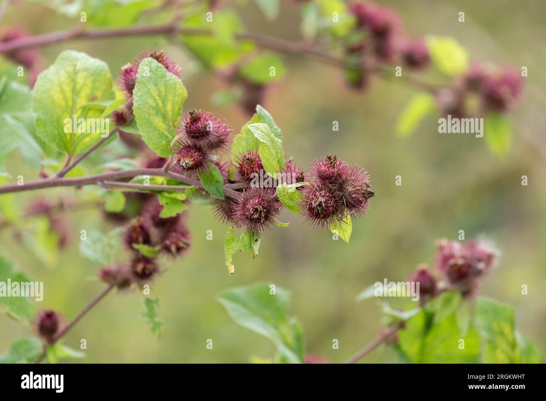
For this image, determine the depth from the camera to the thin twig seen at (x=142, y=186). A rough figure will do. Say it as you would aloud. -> Thirty-six centimetres.
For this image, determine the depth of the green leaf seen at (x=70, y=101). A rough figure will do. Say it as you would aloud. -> Thirty-nine centimetres.
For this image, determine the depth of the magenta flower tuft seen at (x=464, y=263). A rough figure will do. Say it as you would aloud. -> Forty-six centimetres.
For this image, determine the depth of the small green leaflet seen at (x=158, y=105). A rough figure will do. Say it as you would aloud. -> Thirty-five centimetres.
